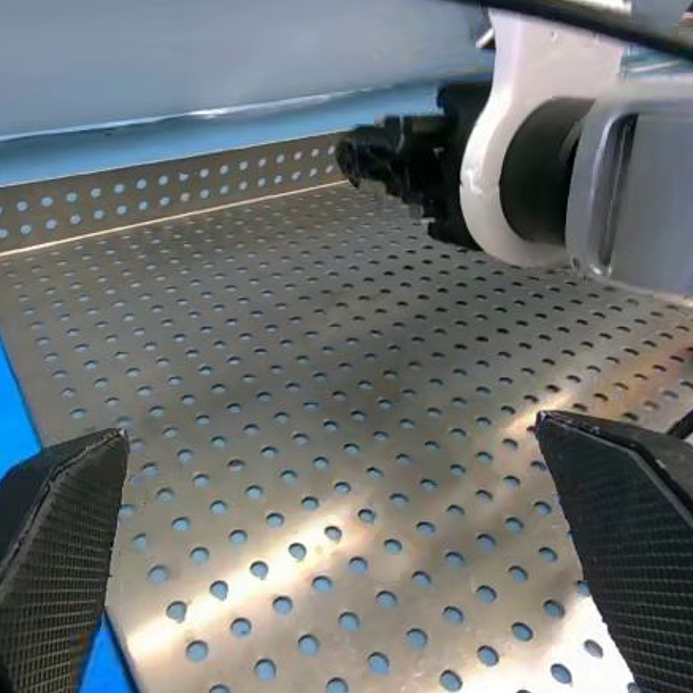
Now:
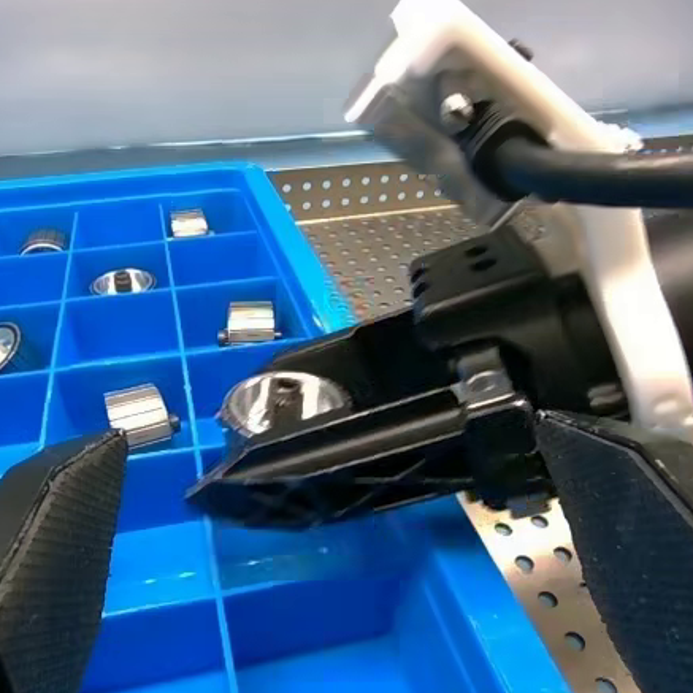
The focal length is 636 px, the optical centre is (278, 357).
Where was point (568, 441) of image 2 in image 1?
on the gripper
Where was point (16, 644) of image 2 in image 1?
on the gripper
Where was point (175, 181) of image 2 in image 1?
out of view
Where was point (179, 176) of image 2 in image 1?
out of view
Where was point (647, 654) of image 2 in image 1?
on the gripper
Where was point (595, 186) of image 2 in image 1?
moved
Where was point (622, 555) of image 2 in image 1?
on the gripper
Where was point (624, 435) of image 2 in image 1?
on the gripper
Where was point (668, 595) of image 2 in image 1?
on the gripper
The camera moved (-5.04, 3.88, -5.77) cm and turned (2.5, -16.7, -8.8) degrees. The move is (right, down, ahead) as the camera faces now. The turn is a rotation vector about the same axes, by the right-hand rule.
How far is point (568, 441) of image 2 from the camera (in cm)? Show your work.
In image 1: it moves with the camera, so can't triangulate
Estimated depth ≈ 9.7 cm
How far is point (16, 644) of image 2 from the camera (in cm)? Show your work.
In image 1: it moves with the camera, so can't triangulate
Estimated depth ≈ 6.5 cm
